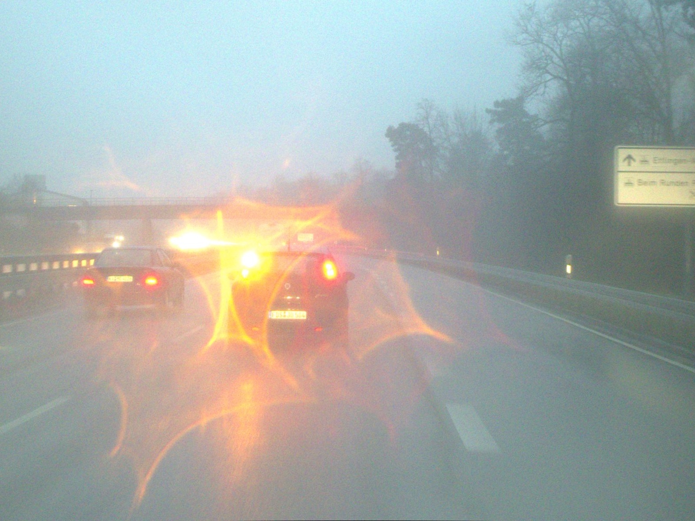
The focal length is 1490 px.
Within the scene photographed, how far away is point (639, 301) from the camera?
42994mm

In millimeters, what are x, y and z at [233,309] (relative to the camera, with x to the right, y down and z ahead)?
(-1460, 625, 19100)

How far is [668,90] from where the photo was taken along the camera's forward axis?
42732 millimetres

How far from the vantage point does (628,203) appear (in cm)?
4296

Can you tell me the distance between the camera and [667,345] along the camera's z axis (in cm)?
4292

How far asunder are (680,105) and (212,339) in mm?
26737

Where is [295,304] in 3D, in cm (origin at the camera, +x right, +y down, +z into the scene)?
(-67, 56, 1906)

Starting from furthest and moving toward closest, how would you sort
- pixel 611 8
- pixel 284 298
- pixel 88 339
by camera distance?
1. pixel 611 8
2. pixel 88 339
3. pixel 284 298

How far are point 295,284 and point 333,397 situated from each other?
4.99 ft

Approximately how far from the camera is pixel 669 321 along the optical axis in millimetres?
42840

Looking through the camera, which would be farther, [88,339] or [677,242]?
[677,242]

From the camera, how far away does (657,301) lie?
141ft

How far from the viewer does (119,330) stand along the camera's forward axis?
2808cm

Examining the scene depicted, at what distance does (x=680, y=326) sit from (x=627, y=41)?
27.1ft

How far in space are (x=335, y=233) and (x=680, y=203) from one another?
25.8 m

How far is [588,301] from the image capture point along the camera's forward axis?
4323 cm

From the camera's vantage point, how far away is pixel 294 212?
19.1 m

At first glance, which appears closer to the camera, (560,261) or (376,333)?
(376,333)

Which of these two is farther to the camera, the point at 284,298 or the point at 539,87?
the point at 539,87

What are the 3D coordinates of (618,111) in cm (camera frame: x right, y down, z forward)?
(784, -429, 4296)

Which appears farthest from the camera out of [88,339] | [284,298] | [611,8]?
[611,8]

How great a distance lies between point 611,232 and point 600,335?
9.74 feet

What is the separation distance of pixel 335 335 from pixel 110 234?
10.1 meters
